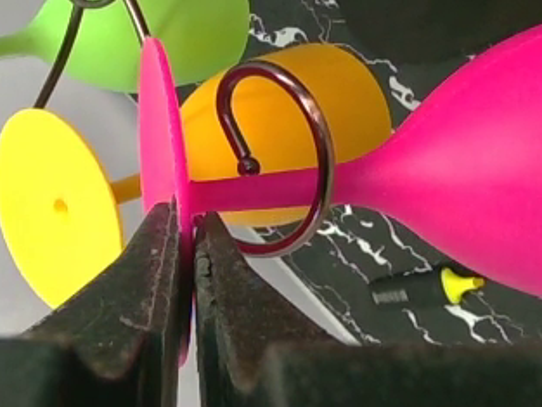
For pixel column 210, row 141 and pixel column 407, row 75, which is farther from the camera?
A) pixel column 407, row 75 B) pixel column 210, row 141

A

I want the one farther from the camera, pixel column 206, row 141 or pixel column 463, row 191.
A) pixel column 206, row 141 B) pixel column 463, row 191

A

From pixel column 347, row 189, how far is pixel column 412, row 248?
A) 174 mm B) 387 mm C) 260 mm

B

